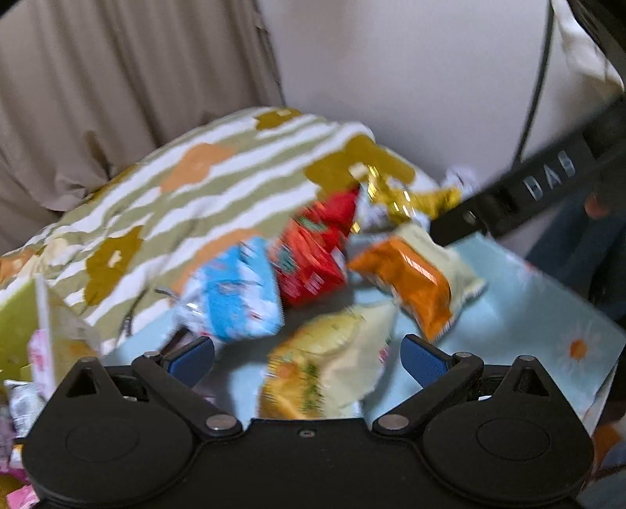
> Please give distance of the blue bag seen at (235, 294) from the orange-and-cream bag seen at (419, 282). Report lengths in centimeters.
roughly 14.4 cm
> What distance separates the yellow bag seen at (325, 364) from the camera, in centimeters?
roughly 17.1 cm
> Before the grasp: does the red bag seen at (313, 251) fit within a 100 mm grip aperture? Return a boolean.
true
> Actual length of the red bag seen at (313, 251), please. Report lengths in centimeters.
roughly 9.1 cm
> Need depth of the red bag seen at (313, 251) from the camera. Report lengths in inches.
roughly 8.9 in
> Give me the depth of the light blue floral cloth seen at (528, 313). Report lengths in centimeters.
roughly 21.2 cm
